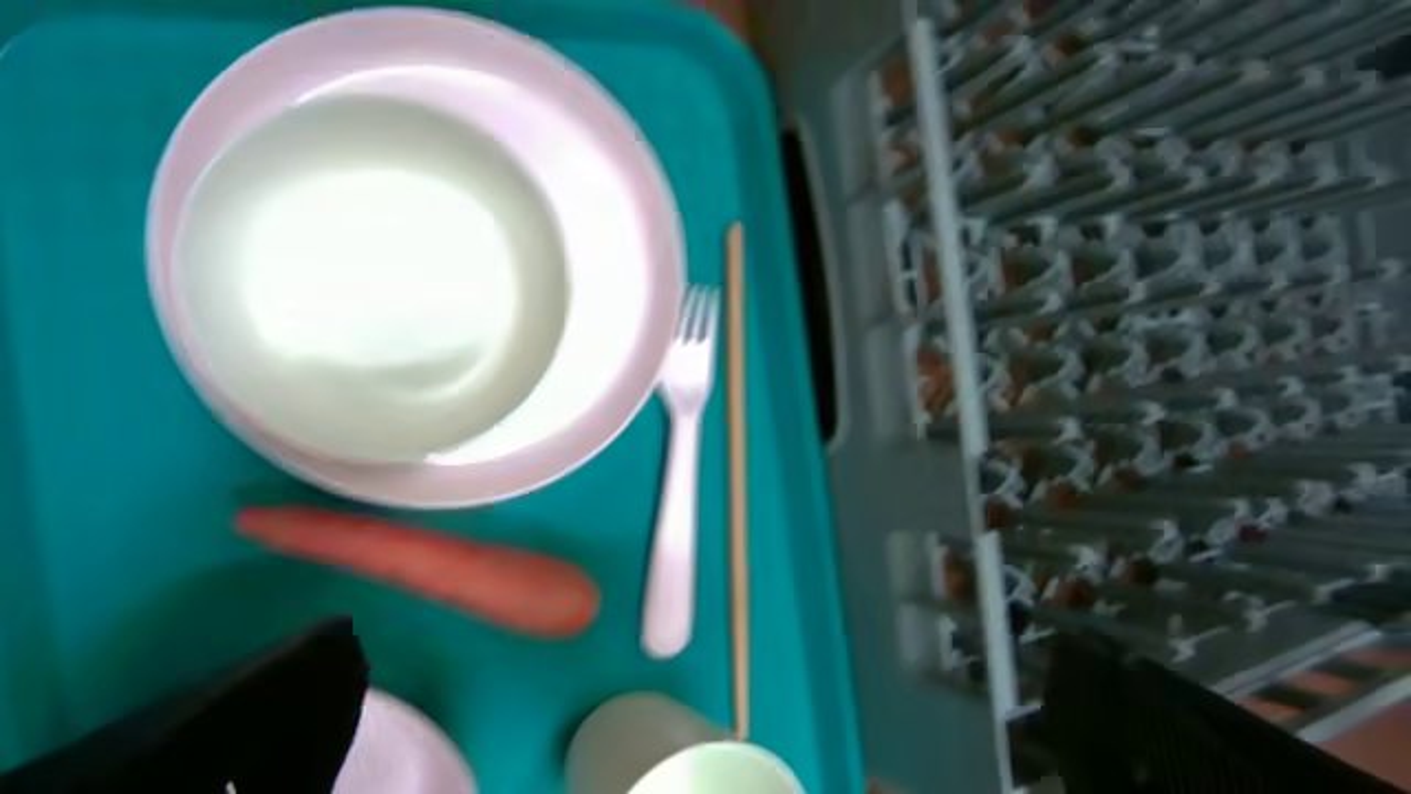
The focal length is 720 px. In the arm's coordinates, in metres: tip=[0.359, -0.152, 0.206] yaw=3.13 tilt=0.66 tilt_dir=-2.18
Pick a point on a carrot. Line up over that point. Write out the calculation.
Carrot: pixel (521, 587)
Where the gripper would land: (495, 515)
Offset right in the picture ~ 0.006 m
Offset up in the picture ~ -0.024 m
Picture right, in the arm's axes = (cos(yaw), sin(yaw)) = (cos(3.13), sin(3.13)) = (-1.000, 0.012)
Picture up, in the arm's axes = (-sin(yaw), cos(yaw)) = (-0.012, -1.000)
Move = offset right * picture right + offset up * picture up = 0.006 * (-1.000, 0.012) + (-0.024) * (-0.012, -1.000) = (-0.006, 0.024) m
New position = tip + move = (0.359, -0.152) + (-0.006, 0.024) = (0.353, -0.128) m
Distance to move = sqrt((-0.006)**2 + 0.024**2) = 0.025 m
Already lined up (within 0.02 m)? 0.025 >= 0.02, so no
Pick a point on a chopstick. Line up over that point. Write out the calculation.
Chopstick: pixel (737, 230)
Where the gripper would land: (495, 515)
Offset right in the picture ~ 0.104 m
Offset up in the picture ~ 0.128 m
Picture right, in the arm's axes = (cos(yaw), sin(yaw)) = (cos(3.13), sin(3.13)) = (-1.000, 0.012)
Picture up, in the arm's axes = (-sin(yaw), cos(yaw)) = (-0.012, -1.000)
Move = offset right * picture right + offset up * picture up = 0.104 * (-1.000, 0.012) + 0.128 * (-0.012, -1.000) = (-0.106, -0.127) m
New position = tip + move = (0.359, -0.152) + (-0.106, -0.127) = (0.253, -0.279) m
Distance to move = sqrt((-0.106)**2 + (-0.127)**2) = 0.165 m
Already lined up (within 0.02 m)? 0.165 >= 0.02, so no
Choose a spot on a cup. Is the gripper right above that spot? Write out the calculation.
Cup: pixel (649, 748)
Where the gripper would land: (495, 515)
Offset right in the picture ~ 0.043 m
Offset up in the picture ~ -0.072 m
Picture right, in the arm's axes = (cos(yaw), sin(yaw)) = (cos(3.13), sin(3.13)) = (-1.000, 0.012)
Picture up, in the arm's axes = (-sin(yaw), cos(yaw)) = (-0.012, -1.000)
Move = offset right * picture right + offset up * picture up = 0.043 * (-1.000, 0.012) + (-0.072) * (-0.012, -1.000) = (-0.042, 0.073) m
New position = tip + move = (0.359, -0.152) + (-0.042, 0.073) = (0.317, -0.079) m
Distance to move = sqrt((-0.042)**2 + 0.073**2) = 0.084 m
Lined up (within 0.02 m)? 0.084 >= 0.02, so no
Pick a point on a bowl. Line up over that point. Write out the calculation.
Bowl: pixel (437, 58)
Where the gripper would land: (495, 515)
Offset right in the picture ~ -0.029 m
Offset up in the picture ~ 0.175 m
Picture right, in the arm's axes = (cos(yaw), sin(yaw)) = (cos(3.13), sin(3.13)) = (-1.000, 0.012)
Picture up, in the arm's axes = (-sin(yaw), cos(yaw)) = (-0.012, -1.000)
Move = offset right * picture right + offset up * picture up = -0.029 * (-1.000, 0.012) + 0.175 * (-0.012, -1.000) = (0.027, -0.175) m
New position = tip + move = (0.359, -0.152) + (0.027, -0.175) = (0.386, -0.327) m
Distance to move = sqrt(0.027**2 + (-0.175)**2) = 0.177 m
Already lined up (within 0.02 m)? 0.177 >= 0.02, so no
